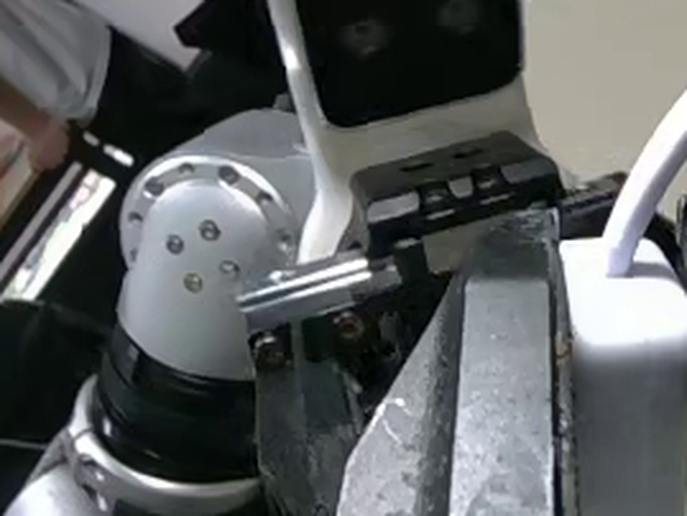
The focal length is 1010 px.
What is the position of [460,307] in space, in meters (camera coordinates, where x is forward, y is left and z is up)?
(0.079, -0.009, -0.004)

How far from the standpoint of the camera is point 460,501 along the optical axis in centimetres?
6.3

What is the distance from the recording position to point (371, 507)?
0.067m

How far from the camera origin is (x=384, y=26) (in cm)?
17.2

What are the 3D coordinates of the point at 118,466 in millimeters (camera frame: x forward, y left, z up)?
(306, 61, -58)

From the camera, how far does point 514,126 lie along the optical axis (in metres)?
0.192

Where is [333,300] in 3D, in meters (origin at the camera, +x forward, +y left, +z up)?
(0.174, 0.001, -0.007)

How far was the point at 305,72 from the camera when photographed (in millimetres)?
177

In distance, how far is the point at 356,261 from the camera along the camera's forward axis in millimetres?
177

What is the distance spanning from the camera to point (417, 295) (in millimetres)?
175

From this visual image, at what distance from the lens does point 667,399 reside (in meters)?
0.088

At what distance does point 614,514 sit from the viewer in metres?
0.092
